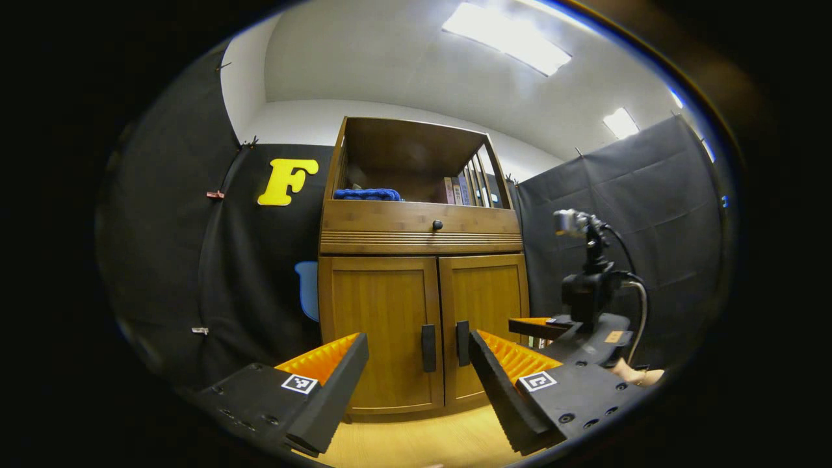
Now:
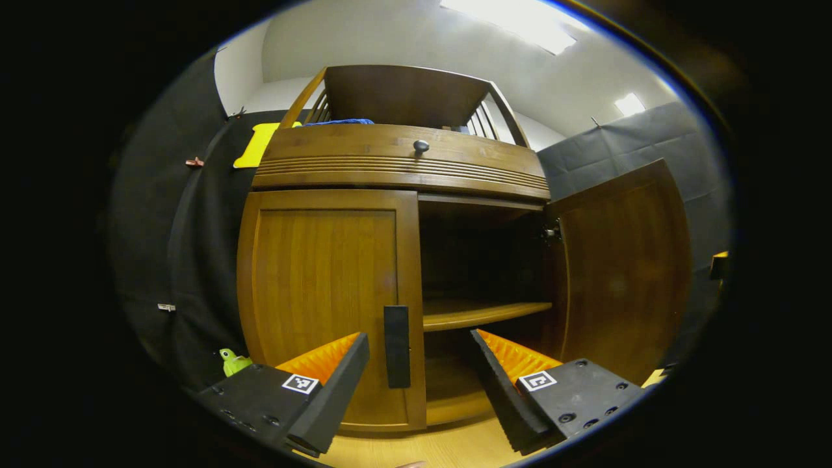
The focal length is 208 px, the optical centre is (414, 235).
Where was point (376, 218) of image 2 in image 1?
[412, 275]
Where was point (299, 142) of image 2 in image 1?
[350, 217]
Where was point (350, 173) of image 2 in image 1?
[393, 246]
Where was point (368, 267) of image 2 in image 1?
[409, 304]
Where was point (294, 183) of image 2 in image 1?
[355, 252]
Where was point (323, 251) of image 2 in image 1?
[382, 296]
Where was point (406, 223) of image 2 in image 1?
[430, 277]
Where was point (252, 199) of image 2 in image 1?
[324, 262]
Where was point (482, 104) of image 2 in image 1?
[477, 153]
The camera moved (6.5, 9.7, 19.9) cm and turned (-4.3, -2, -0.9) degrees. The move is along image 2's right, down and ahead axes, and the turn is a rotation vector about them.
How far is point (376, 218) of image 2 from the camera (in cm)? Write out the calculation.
Same point in image 1: (412, 275)
Lens distortion: small
With the camera's turn undone = (412, 275) rotated by (4.3, 2, 0.9) degrees = (419, 259)
Shift in x = 419 - 376 = 43 px
Pixels from centre = 419 - 414 = 5 px
Depth = (focal length * move right - pixels from centre * move ahead) / shift = (208 * 6.5 - 5 * 19.9) / 43 = (1352 - 99.5) / 43 = 1252.5 / 43 = 29.1 cm
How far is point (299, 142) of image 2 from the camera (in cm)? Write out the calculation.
Same point in image 1: (350, 217)
Lens distortion: too large to triangulate
Estimated depth: about 29.1 cm
